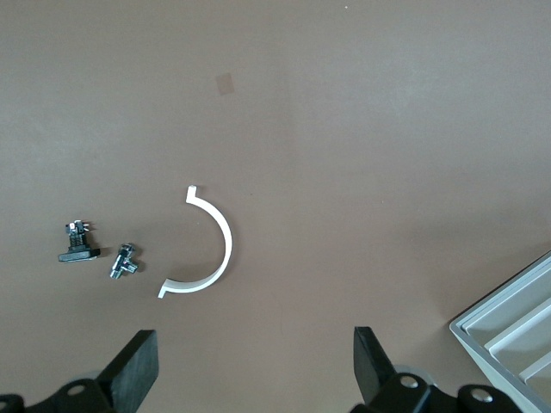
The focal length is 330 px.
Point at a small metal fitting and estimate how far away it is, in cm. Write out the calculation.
Position in the image: (123, 262)
Edge pixels: (116, 258), (137, 267)
Size in the image = √((137 - 116)² + (267 - 258)²) = 23 px
True size ≈ 3.5 cm
Depth = focal length · true size / size in the image = 330 · 3.5 / 23 = 50.2 cm
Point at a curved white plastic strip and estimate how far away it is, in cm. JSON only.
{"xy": [170, 286], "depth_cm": 55.1}
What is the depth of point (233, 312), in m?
0.581
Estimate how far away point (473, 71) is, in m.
0.520
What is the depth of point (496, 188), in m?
0.555
